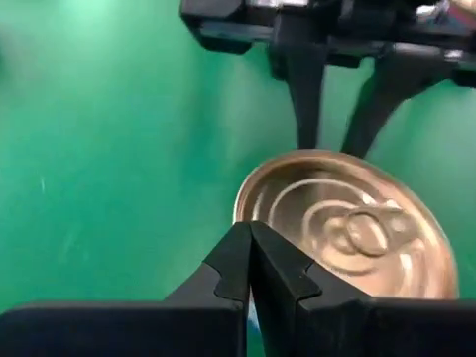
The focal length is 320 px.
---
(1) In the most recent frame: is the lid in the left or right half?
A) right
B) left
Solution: A
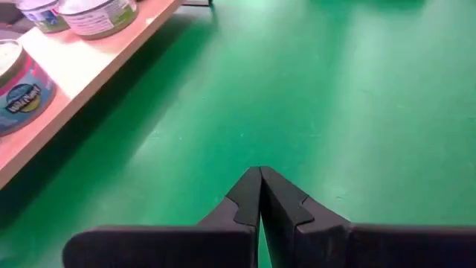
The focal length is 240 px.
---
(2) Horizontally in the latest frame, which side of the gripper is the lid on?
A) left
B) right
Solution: A
